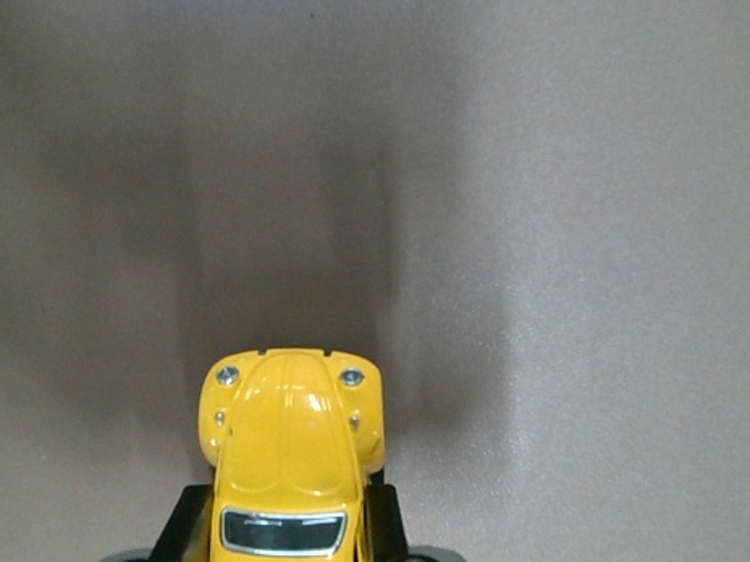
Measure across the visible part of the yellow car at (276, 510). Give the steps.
Actual size ≈ 3.3 cm
Edges: (214, 510), (361, 510)
Apparent size = 361 - 214 = 147 px
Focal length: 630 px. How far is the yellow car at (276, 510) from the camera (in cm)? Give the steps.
Distance from the camera = focal length * actual size / apparent size = 630 * 3.3 / 147 = 14.1 cm
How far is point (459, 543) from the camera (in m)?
0.17
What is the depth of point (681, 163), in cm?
15.6
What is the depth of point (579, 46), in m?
0.15
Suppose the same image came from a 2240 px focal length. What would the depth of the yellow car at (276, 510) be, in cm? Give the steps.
Distance from the camera = focal length * actual size / apparent size = 2240 * 3.3 / 147 = 50.3 cm
